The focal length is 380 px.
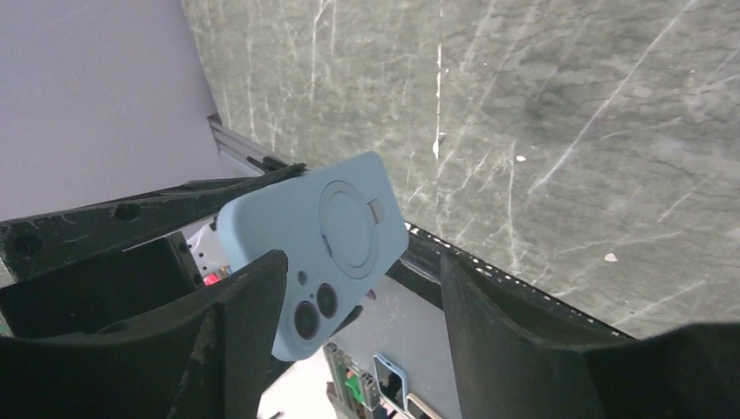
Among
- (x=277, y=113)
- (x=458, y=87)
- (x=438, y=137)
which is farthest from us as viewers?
(x=277, y=113)

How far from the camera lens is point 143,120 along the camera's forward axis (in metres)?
0.666

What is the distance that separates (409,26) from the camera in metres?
0.326

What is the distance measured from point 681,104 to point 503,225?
173 mm

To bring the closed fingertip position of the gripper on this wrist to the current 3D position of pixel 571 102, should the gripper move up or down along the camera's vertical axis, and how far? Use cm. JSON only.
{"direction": "up", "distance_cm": 9.3}

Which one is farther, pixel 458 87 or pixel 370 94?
pixel 370 94

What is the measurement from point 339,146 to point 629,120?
0.326 meters

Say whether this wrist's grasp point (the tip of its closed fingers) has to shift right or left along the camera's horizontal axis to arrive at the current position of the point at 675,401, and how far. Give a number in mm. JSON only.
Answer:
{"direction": "right", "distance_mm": 34}

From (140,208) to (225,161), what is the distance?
26.90 inches

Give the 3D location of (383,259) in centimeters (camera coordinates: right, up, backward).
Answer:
(0.4, -3.2, -23.2)

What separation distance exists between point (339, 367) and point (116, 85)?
752mm

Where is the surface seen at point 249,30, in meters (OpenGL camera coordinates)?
(-0.170, 0.237, -0.502)

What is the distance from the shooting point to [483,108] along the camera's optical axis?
12.43 inches

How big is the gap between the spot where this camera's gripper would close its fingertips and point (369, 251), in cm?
7.2

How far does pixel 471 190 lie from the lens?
14.60 inches

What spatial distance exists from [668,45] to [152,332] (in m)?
0.277

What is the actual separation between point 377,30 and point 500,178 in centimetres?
17.8

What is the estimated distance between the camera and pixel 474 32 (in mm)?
288

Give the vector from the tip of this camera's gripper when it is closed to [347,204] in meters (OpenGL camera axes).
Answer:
(-0.010, 0.020, -0.062)

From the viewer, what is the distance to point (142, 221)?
0.515 ft

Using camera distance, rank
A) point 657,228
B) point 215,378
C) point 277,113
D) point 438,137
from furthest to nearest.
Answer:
point 277,113 → point 438,137 → point 657,228 → point 215,378

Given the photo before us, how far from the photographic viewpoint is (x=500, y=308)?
8.7cm

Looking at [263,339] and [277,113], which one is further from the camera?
[277,113]

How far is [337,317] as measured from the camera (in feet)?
0.604

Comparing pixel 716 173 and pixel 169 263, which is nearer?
pixel 169 263

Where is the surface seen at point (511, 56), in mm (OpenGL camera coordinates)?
(99, 112, -278)

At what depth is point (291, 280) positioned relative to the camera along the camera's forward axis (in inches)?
6.46
